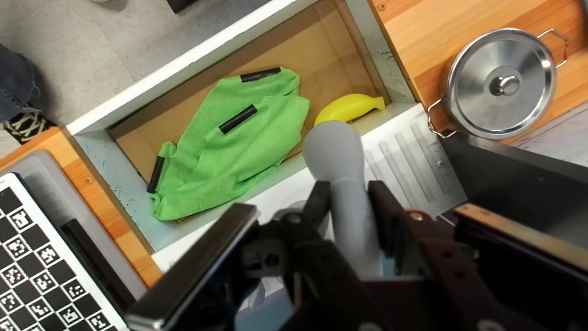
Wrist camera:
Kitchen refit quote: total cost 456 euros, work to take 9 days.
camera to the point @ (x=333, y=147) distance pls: 7.4 inches
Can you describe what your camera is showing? I see an open drawer holding a green cloth and a yellow banana-shaped object, with a lidded metal pot on a wooden surface, a patterned black-and-white board, and my dark gripper in front.
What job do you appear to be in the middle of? Probably handling items at an open drawer
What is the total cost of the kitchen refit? 456 euros
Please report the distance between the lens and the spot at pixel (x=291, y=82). 16.2 inches
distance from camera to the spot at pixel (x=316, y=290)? 3.5 inches
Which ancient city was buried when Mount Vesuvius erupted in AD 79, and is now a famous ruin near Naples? Pompeii
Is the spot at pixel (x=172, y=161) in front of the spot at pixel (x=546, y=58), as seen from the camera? No
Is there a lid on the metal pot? Yes, the metal pot has a lid on it.
